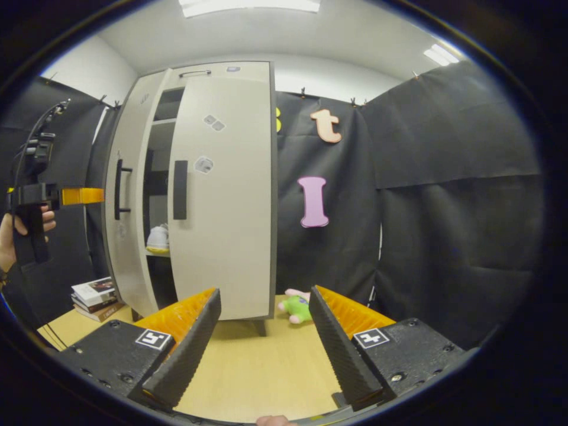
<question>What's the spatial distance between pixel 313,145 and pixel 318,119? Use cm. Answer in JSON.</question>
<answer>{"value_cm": 22.8}</answer>
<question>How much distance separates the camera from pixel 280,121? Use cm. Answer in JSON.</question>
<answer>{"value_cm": 105.4}</answer>
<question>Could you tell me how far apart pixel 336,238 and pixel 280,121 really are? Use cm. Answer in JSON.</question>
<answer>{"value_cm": 87.0}</answer>
